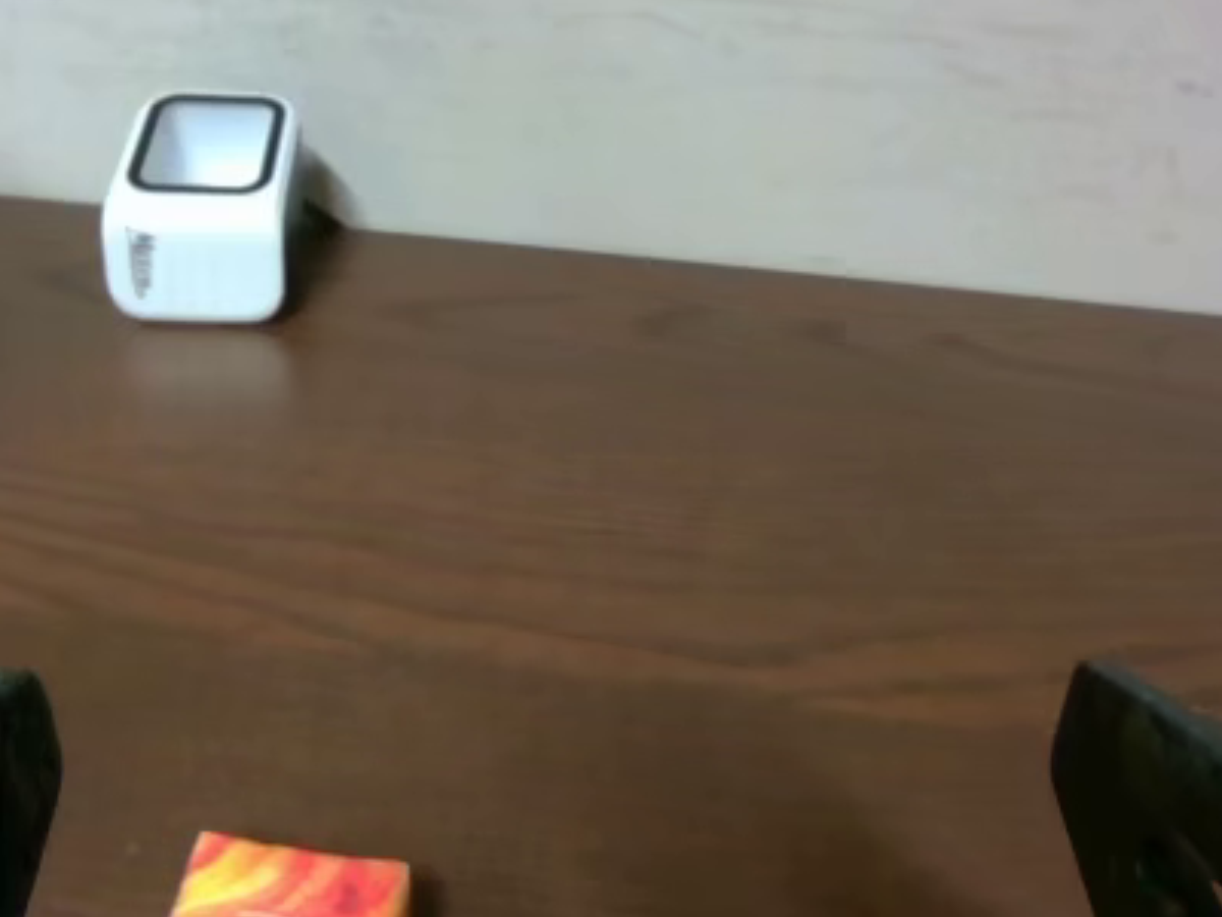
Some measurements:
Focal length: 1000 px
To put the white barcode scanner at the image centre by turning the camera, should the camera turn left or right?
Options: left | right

left

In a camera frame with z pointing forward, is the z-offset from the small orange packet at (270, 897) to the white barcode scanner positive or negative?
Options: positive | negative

positive

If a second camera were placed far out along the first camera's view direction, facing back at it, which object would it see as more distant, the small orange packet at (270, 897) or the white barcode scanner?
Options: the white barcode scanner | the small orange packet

the small orange packet

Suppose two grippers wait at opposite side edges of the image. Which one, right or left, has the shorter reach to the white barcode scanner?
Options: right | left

left

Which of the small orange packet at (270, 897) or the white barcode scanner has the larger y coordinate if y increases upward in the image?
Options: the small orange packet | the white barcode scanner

the white barcode scanner

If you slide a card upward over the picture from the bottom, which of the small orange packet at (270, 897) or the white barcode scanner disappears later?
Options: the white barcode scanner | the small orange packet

the white barcode scanner

